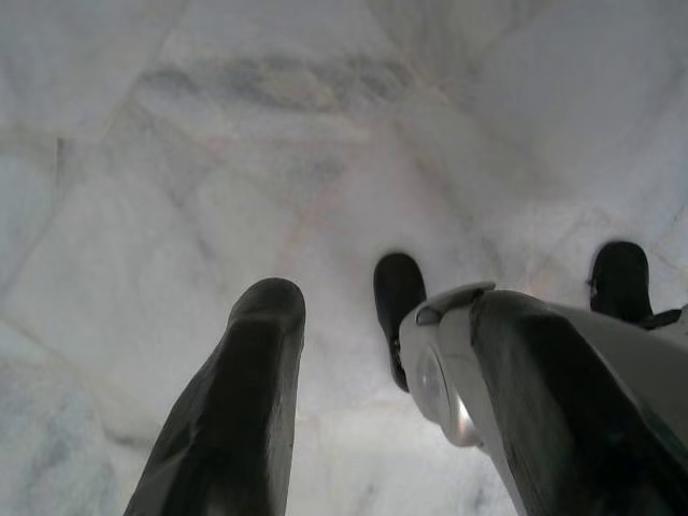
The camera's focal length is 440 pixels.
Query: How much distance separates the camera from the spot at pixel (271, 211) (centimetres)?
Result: Looks like 63.8 centimetres.
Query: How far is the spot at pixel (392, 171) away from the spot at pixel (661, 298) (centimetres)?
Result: The distance is about 42.9 centimetres.
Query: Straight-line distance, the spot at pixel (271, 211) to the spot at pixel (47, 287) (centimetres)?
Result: About 36.2 centimetres.
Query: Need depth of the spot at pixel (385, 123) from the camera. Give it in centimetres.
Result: The camera is 62.6 centimetres from the spot at pixel (385, 123).
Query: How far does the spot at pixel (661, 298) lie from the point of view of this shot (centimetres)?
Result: Maybe 62.7 centimetres.
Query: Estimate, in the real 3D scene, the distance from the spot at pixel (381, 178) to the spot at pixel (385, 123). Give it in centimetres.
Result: Looks like 8.0 centimetres.
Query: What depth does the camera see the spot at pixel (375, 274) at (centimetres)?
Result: The depth is 63.4 centimetres.
